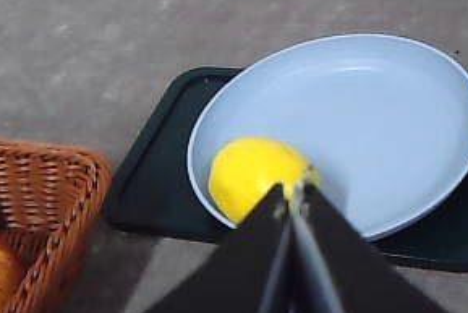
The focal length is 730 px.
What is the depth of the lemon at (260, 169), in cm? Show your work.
Real size ≈ 5.8 cm
Edges: (210, 194), (298, 151)
Apparent size = √((298 − 210)² + (194 − 151)²) = 98 px
Distance from the camera = focal length × real size ÷ apparent size = 730 × 5.8 ÷ 98 = 43.2 cm
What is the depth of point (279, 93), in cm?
53.9
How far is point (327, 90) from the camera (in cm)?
53.8
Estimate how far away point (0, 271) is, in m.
0.392
